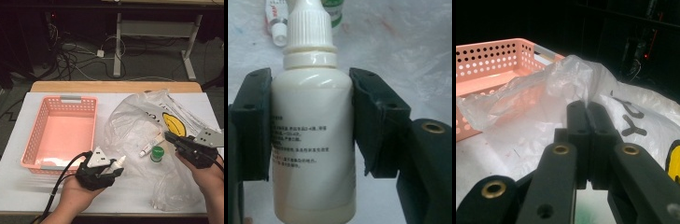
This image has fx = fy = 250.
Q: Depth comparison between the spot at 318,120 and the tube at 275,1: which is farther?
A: The tube at 275,1, it's more distant.
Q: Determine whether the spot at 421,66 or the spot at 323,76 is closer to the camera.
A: I'd say the spot at 323,76.
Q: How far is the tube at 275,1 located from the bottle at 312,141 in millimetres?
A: roughly 199 mm
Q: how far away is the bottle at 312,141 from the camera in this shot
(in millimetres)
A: Roughly 80 mm.
